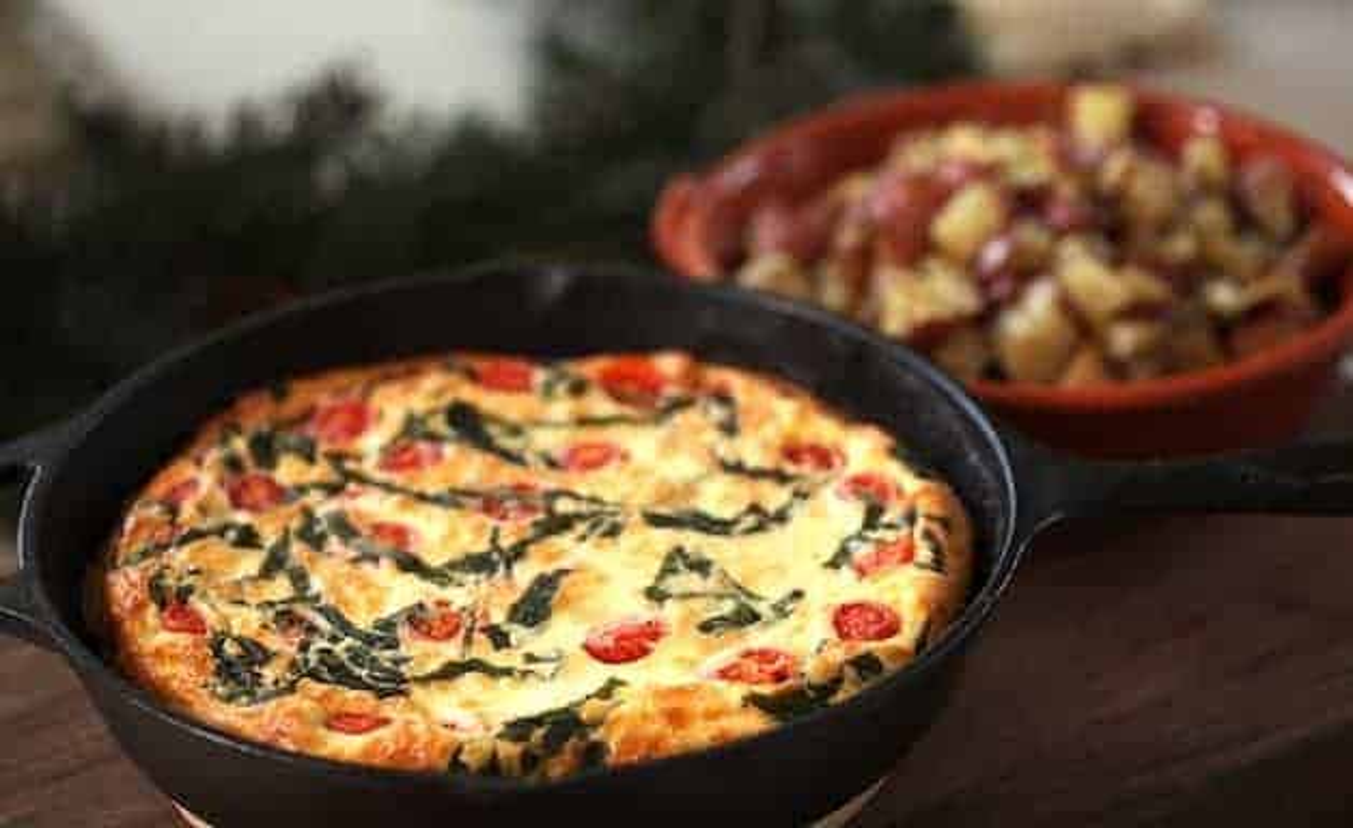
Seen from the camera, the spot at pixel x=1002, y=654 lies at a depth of 94.3 cm.
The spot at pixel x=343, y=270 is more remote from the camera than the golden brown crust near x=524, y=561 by 38.4 cm.
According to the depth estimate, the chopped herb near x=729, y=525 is 91.8 cm from the camera.
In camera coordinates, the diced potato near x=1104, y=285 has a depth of 105.0 cm.
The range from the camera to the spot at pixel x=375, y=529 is 92.1 cm.
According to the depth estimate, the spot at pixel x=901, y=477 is 92.3 cm from the camera.
